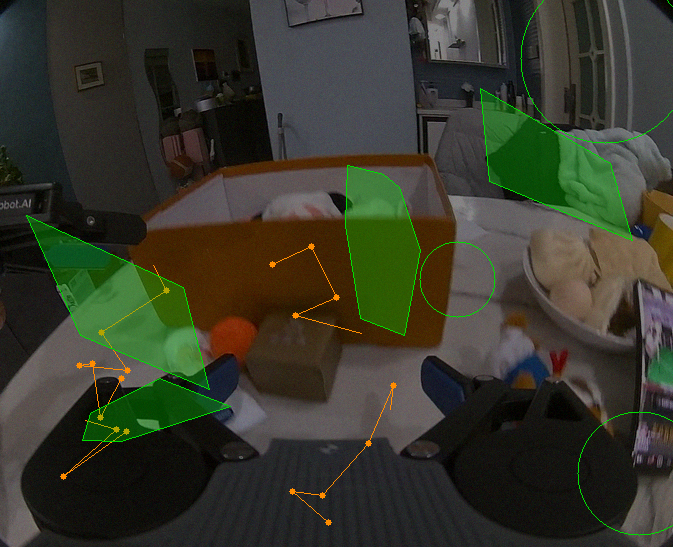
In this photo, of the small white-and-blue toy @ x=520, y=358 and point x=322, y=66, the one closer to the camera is the small white-and-blue toy @ x=520, y=358.
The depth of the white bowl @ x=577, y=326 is 19 centimetres.
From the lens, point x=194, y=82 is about 253 centimetres away.
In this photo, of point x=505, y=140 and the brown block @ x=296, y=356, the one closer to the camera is the brown block @ x=296, y=356.
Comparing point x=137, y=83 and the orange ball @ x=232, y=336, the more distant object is point x=137, y=83.
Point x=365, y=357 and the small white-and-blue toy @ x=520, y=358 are 13 centimetres apart.
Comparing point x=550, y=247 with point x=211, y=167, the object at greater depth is point x=211, y=167.
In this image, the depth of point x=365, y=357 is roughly 25 centimetres.
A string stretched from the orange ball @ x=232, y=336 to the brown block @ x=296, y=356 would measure 6 centimetres.
